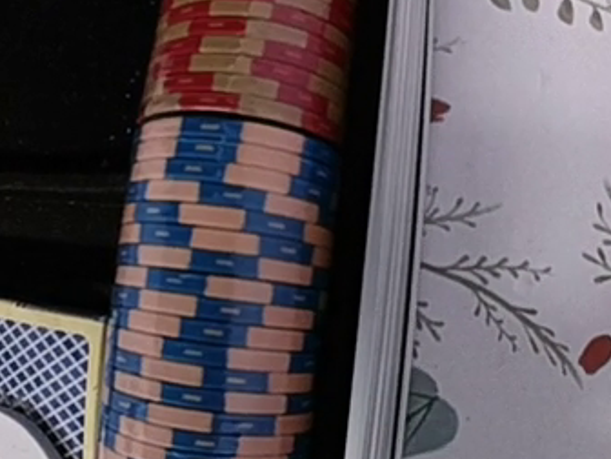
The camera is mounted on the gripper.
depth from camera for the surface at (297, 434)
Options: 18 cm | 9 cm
9 cm
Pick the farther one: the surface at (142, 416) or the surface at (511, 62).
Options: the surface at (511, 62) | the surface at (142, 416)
the surface at (511, 62)
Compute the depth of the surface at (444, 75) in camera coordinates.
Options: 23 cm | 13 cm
13 cm
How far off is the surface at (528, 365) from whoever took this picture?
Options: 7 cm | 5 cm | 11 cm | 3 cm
11 cm
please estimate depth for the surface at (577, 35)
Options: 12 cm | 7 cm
12 cm
